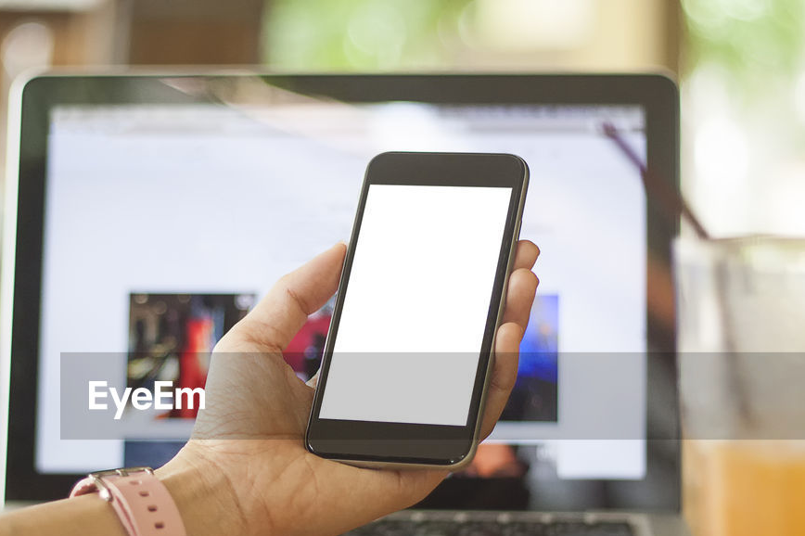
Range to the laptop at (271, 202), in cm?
83.6 cm.

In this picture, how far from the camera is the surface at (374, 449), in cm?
69.9 cm.

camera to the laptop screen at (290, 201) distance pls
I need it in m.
0.835 m.

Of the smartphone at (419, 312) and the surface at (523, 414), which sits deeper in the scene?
The surface at (523, 414).

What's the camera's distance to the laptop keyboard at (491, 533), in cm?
77.6 cm.

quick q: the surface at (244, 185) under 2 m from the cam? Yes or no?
Yes.

